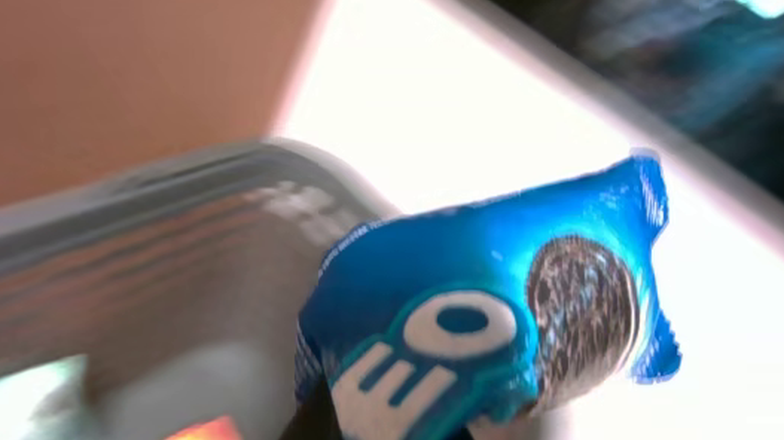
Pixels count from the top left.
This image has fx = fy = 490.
Operator: Taking x as the pixel column, increasing rightward, which object would argmin over x return: the pale green packet @ (x=17, y=433) or the Oreo pack @ (x=479, y=311)?
Robot: The pale green packet
Operator: Scanning the photo from top to bottom, do you reach the Oreo pack @ (x=479, y=311) before the pale green packet @ (x=17, y=433)?
Robot: Yes
Operator: If you cut the photo vertically between the Oreo pack @ (x=479, y=311) and the pale green packet @ (x=17, y=433), would the pale green packet @ (x=17, y=433) be on the left-hand piece?
Robot: Yes
Operator: Would the Oreo pack @ (x=479, y=311) need a longer hook than the pale green packet @ (x=17, y=433) to pull it in to the camera?
Robot: No
